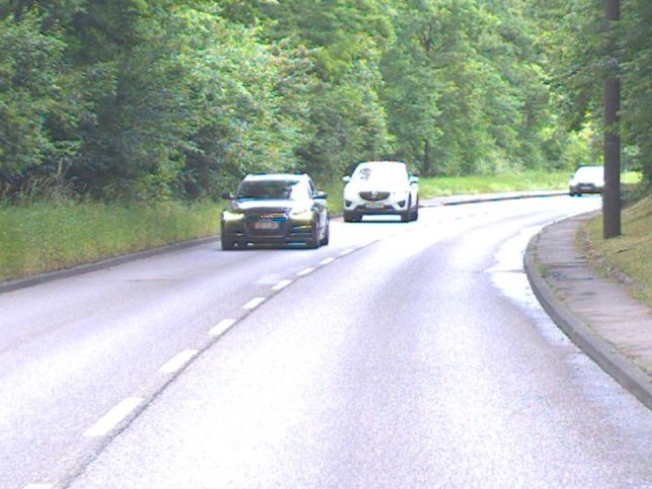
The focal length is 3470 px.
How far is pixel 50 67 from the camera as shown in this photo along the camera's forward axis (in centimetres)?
5659

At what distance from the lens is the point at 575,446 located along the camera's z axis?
1935 centimetres

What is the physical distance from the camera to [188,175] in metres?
73.6

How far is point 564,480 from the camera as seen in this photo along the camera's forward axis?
56.9 ft

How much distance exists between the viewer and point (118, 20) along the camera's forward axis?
68.7 m

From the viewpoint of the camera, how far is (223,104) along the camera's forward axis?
238ft

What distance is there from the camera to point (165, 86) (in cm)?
6745

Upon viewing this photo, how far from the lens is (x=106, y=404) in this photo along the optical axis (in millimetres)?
22117
